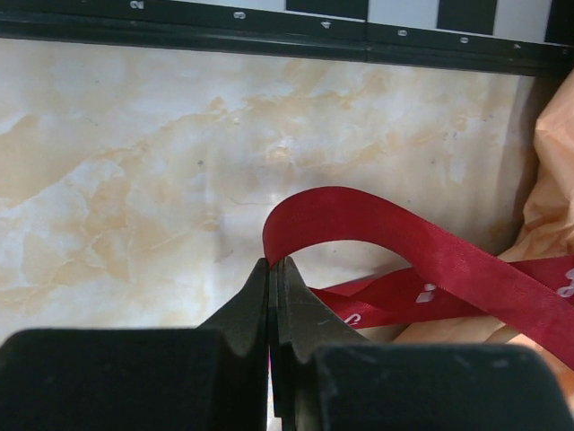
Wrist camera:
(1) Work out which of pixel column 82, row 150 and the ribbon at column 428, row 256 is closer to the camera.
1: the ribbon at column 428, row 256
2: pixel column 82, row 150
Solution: 2
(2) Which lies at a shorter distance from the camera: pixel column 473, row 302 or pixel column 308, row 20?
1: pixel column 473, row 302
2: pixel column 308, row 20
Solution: 2
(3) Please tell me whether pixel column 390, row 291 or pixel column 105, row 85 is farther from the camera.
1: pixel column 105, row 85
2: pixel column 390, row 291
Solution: 2
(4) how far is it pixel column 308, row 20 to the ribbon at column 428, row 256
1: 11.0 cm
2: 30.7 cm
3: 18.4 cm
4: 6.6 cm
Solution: 1
